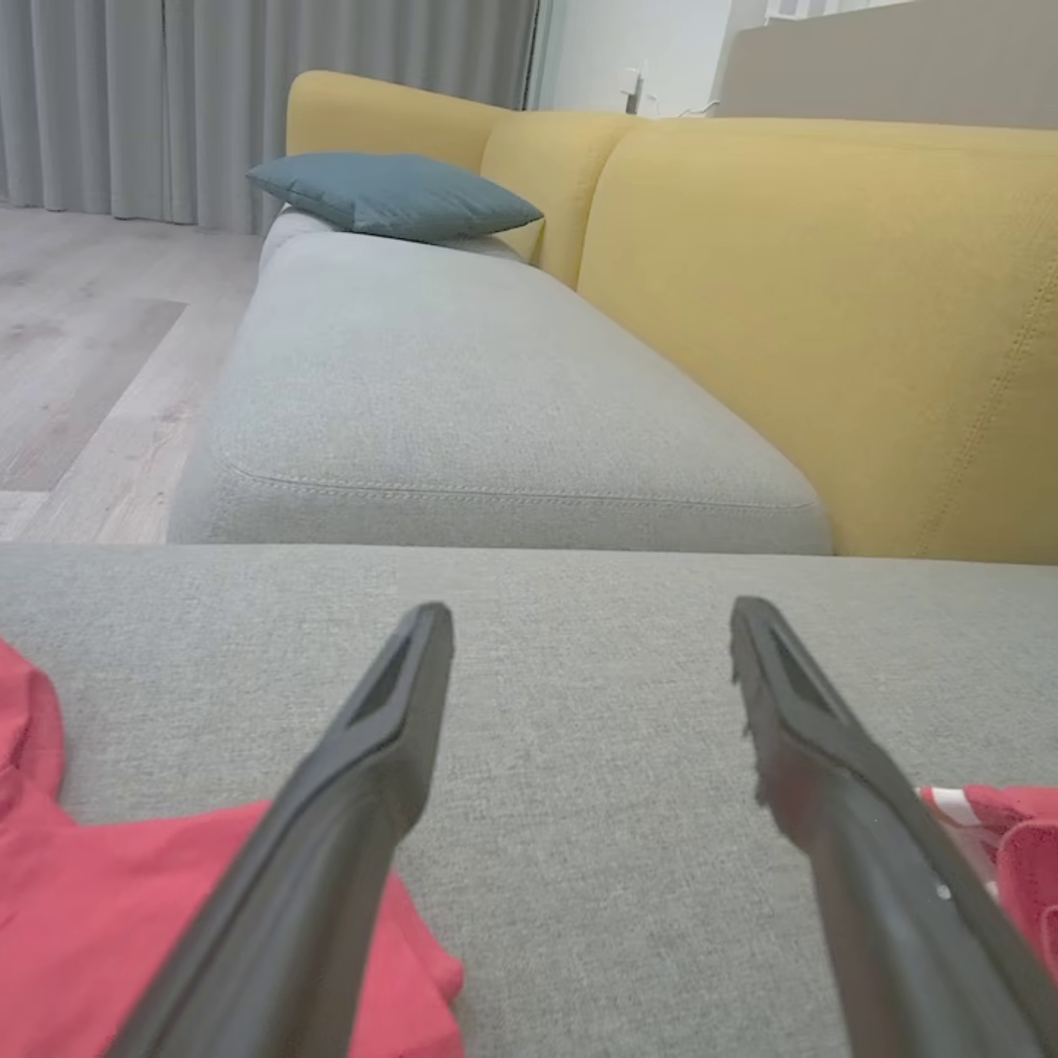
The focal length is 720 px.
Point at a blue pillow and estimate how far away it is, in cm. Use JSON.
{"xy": [400, 196], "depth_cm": 144.9}
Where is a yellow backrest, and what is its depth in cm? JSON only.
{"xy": [961, 299], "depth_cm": 60.2}
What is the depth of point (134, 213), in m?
2.973
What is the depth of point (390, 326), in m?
0.756
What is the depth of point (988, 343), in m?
0.585
